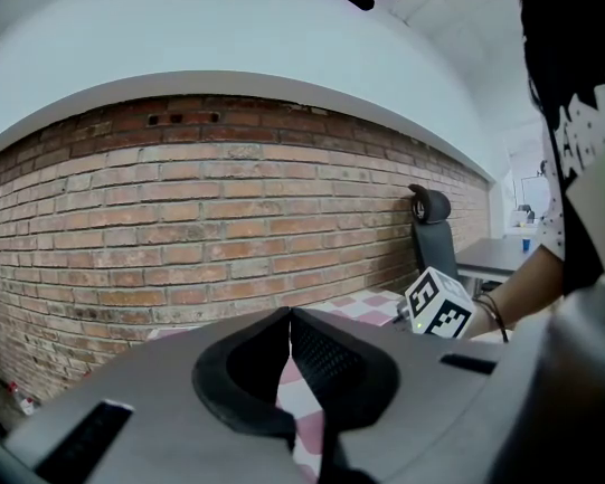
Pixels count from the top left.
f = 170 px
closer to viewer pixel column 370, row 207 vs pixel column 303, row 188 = pixel column 303, row 188
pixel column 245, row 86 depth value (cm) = 34.3
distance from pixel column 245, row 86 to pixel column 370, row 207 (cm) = 59.9
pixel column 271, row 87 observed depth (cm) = 36.4
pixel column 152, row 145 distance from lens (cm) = 33.0
